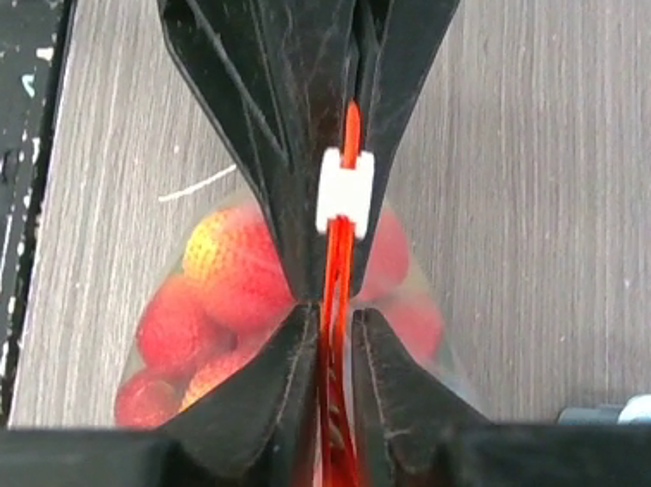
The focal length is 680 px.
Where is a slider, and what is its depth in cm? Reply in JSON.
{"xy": [347, 190], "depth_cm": 13.5}
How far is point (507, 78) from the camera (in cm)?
41.9
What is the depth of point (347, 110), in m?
0.133
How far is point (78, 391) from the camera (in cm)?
36.1
